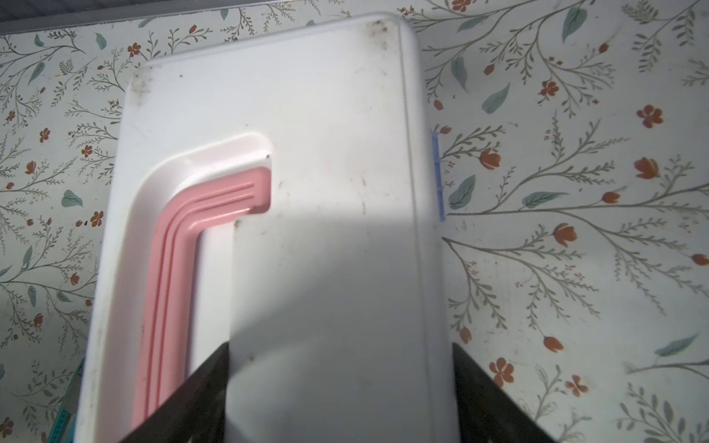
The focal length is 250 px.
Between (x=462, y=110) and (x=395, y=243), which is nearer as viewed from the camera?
(x=395, y=243)

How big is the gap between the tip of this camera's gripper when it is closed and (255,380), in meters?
0.030

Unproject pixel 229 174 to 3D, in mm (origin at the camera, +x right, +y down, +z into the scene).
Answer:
(-46, -16, 102)

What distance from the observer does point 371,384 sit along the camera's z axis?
75 mm

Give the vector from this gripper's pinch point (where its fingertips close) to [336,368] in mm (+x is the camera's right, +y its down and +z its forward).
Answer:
(-1, -6, -17)

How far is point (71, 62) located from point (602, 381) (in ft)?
2.003

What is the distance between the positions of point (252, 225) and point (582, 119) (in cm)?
25.8

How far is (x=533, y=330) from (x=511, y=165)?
0.383 feet

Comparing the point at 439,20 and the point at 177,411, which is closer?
the point at 177,411

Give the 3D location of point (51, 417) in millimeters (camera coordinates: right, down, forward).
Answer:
(-273, 179, 233)

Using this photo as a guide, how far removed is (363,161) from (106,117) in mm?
356

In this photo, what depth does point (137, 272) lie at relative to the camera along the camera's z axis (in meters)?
0.101

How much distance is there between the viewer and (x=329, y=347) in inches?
3.11

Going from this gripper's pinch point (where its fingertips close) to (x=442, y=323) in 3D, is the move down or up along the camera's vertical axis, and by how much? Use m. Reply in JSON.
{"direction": "up", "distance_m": 0.020}

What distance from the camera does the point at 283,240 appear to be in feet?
0.287

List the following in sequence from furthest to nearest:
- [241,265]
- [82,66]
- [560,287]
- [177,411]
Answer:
[82,66] → [560,287] → [241,265] → [177,411]

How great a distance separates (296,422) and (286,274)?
4.3cm

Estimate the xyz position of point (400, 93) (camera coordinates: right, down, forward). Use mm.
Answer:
(21, -42, 91)

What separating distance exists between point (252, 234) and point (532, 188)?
210 mm

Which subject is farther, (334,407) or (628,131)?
(628,131)

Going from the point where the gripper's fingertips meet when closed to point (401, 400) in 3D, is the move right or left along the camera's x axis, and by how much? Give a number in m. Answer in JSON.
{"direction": "right", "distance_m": 0.018}

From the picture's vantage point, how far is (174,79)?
0.110 meters

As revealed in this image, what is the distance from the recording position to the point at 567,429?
16.3 cm

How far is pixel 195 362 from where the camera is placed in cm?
9.6

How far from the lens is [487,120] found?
209 millimetres

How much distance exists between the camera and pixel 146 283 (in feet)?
0.334

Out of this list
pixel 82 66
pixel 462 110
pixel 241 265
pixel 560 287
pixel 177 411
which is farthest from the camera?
pixel 82 66
